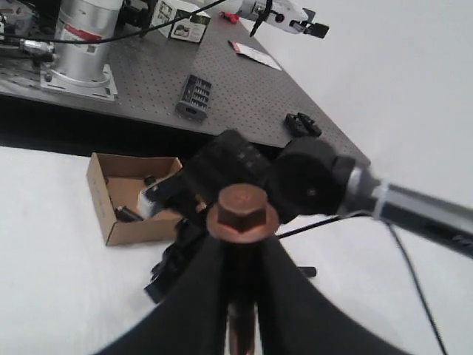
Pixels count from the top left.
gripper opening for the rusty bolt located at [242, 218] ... 0.7 in.
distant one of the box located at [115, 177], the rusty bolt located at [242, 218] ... The box.
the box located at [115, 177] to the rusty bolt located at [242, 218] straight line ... 22.2 in.
